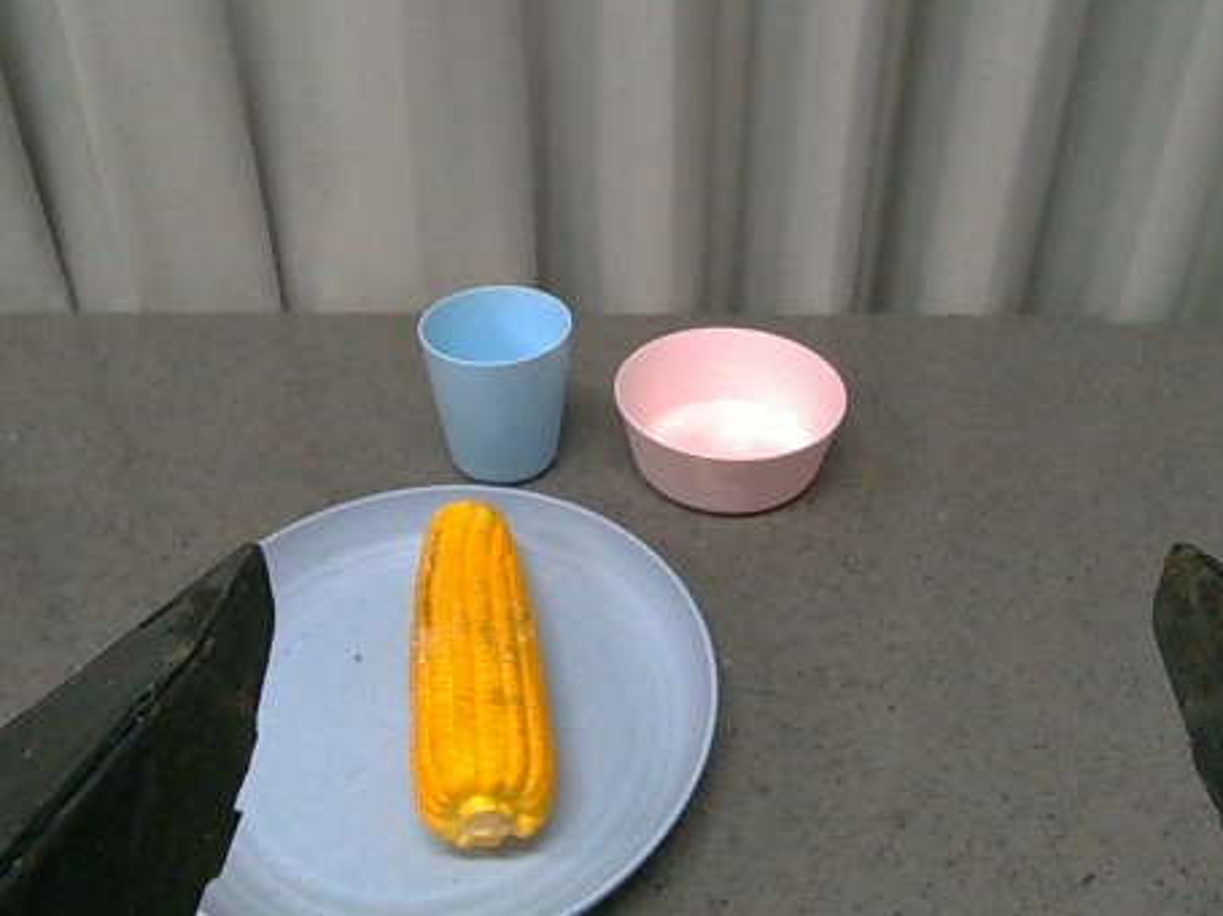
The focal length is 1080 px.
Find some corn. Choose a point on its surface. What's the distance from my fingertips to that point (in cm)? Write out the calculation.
Where the fingertips would meet: pixel (689, 572), depth: about 10.0 cm
Corn: pixel (480, 669), depth: about 38.8 cm
Forward = object depth - fingertip depth = 38.8 - 10.0 = 28.8 cm
Right of the fingertips: about -5.3 cm
Down from the fingertips: about 10.0 cm
Straight-line distance = sqrt(forward^2 + right^2 + down^2) = sqrt(28.8^2 + (-5.3)^2 + 10.0^2) = 30.9 cm
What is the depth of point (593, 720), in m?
0.421
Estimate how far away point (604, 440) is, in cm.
59.7
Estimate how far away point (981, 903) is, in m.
0.362
